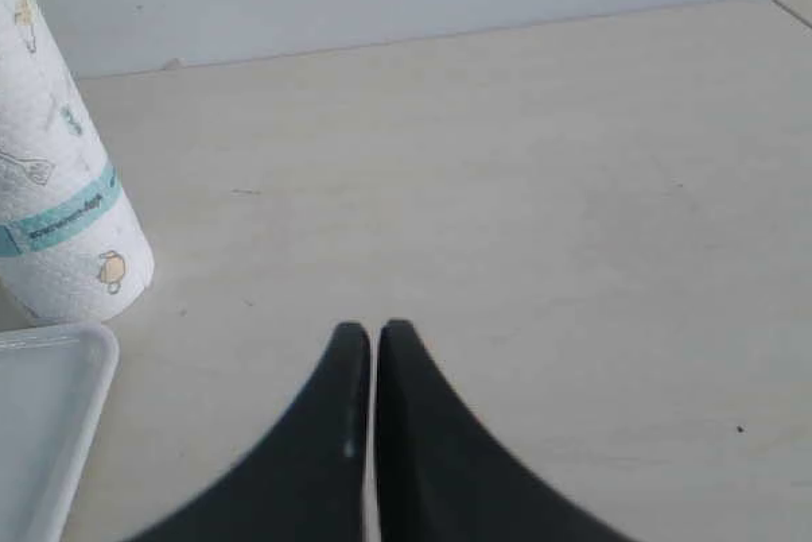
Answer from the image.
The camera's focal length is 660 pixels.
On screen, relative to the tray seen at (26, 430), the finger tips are higher.
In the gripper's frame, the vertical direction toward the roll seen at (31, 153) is down.
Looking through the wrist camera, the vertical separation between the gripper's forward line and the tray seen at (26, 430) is 16.0cm down.
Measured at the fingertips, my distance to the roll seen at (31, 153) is 27.6cm.
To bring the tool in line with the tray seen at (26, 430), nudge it left.
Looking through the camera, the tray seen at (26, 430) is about 34.0cm away.
